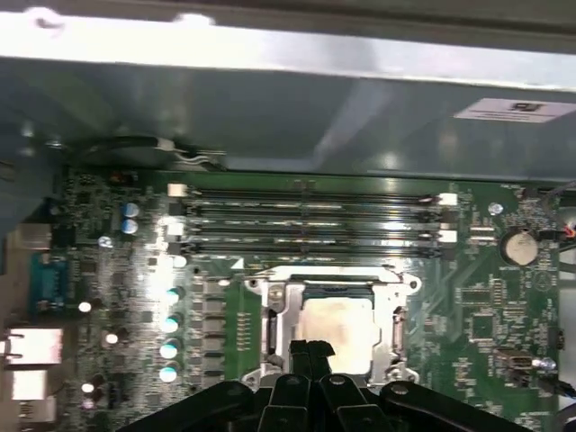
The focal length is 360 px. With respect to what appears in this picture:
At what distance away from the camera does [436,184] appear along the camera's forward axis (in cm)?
21.3

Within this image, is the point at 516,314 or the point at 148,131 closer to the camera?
the point at 148,131

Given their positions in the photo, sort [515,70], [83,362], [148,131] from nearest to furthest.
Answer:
[515,70]
[148,131]
[83,362]

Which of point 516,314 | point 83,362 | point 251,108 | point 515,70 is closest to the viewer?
point 515,70

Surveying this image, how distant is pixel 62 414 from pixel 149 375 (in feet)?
0.157

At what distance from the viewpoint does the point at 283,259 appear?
0.205 metres

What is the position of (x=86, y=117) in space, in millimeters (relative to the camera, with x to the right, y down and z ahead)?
(-68, -35, 121)

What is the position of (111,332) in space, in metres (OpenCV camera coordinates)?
(-0.092, 0.059, 0.186)

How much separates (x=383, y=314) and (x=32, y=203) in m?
0.179

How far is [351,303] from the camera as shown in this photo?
0.656 feet

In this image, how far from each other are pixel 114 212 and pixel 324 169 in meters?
0.119

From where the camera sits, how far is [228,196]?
0.662 feet

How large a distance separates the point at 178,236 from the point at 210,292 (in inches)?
1.50

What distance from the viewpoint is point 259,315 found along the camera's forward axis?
0.203 m

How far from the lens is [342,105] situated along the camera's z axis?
0.347 feet

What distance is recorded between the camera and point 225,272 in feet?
0.662

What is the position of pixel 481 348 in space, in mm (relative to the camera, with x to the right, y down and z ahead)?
(119, 78, 214)

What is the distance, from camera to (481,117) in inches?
4.33

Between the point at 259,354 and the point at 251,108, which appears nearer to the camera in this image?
the point at 251,108

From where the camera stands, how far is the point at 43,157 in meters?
0.146

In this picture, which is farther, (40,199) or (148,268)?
(148,268)

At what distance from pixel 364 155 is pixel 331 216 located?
0.165ft
